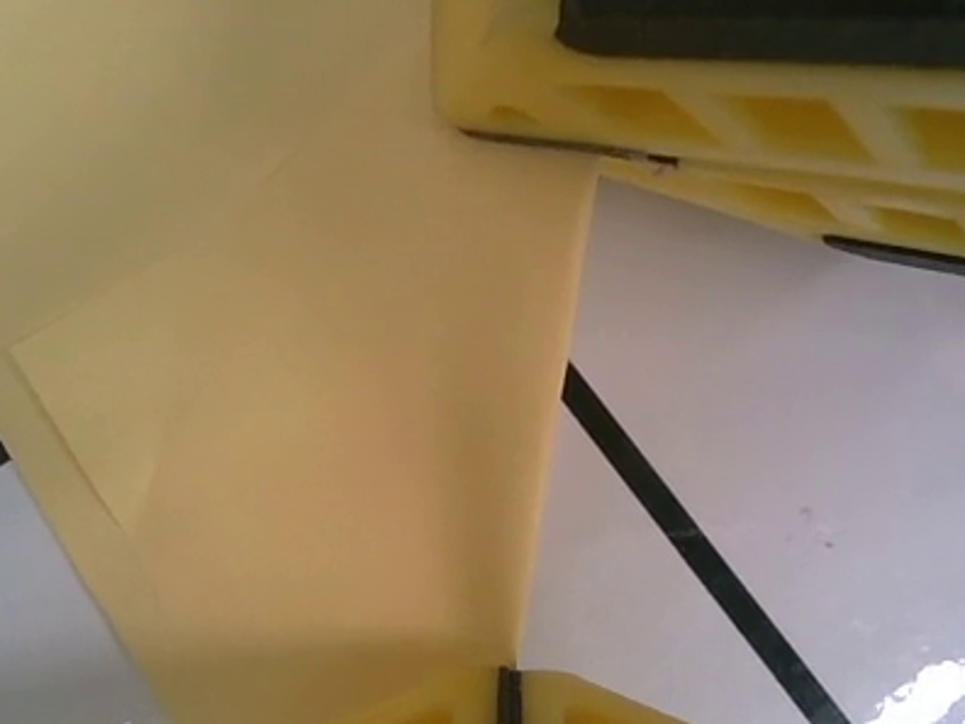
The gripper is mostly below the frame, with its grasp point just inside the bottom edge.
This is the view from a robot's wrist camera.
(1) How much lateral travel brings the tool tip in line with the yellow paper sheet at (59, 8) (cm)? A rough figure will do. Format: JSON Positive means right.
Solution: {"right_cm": -6}
